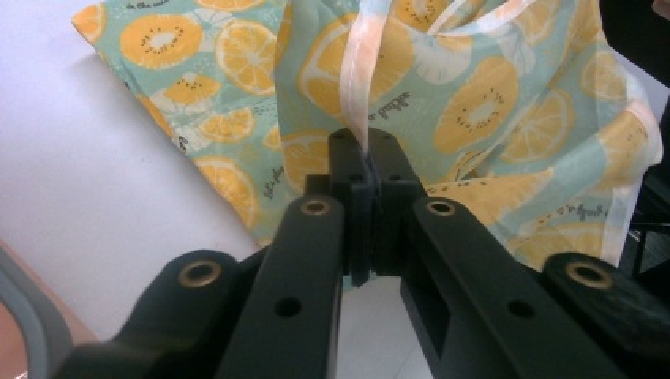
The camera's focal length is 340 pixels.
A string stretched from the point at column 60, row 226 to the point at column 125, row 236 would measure 31 mm.
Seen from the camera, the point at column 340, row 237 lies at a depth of 71 mm.
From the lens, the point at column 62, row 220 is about 179 mm away.
